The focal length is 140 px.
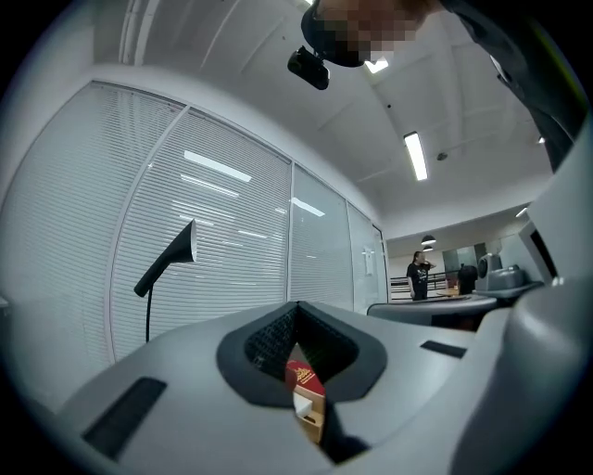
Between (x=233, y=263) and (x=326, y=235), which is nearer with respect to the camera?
(x=233, y=263)

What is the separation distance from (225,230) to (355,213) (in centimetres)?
188.8

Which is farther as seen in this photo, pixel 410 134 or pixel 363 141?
pixel 363 141

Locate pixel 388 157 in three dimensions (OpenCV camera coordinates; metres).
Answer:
(1.798, -1.575, 2.284)

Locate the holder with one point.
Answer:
(313, 414)

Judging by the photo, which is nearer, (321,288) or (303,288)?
(303,288)

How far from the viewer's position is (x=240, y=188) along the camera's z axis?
87.1 centimetres

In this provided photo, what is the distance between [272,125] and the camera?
3.986ft

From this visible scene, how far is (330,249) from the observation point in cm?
140.9

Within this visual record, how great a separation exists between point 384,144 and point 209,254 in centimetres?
302.9

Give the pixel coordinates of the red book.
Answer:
[303,377]

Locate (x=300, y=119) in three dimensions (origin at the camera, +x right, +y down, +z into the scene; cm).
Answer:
(3.4, -164.3, 162.6)

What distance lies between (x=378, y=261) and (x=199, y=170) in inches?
115.15

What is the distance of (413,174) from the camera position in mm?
2540

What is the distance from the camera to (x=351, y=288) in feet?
5.114

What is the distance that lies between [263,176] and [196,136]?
0.562 metres

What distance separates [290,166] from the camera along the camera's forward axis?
49.70 inches

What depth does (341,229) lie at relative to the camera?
65.28 inches

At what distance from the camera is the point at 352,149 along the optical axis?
2.277 m
